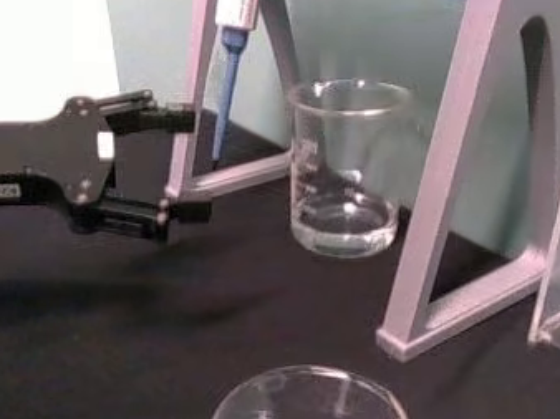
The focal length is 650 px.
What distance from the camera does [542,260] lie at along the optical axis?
0.47 m

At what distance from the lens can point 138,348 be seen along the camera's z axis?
0.41 metres

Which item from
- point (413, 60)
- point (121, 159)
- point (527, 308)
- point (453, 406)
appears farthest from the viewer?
point (121, 159)

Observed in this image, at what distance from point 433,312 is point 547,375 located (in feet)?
0.26

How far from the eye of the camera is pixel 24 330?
425mm

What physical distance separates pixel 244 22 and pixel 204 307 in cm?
20.7

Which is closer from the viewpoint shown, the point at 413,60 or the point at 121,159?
the point at 413,60

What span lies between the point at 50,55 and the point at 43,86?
0.164 ft

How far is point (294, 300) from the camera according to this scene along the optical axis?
0.45 metres

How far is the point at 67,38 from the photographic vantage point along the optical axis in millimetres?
1035

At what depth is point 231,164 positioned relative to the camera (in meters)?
0.68

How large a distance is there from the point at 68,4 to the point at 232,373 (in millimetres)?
804

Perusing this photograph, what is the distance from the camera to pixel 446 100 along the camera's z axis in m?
0.36

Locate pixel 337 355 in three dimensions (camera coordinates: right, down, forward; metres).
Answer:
(0.035, 0.091, 0.399)

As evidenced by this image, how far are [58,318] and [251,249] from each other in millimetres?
158

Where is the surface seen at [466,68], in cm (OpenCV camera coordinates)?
(9.7, -7.3, 34.9)

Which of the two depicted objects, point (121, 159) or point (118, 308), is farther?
point (121, 159)

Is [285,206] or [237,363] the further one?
[285,206]

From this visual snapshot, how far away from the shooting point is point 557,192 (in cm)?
44.0

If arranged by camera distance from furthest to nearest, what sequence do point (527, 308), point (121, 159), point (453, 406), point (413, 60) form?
point (121, 159)
point (413, 60)
point (527, 308)
point (453, 406)

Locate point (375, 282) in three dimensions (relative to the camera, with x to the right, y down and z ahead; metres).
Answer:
(0.070, 0.054, 0.475)

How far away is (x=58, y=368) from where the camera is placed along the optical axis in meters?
0.39

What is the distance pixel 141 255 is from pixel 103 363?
13.1cm
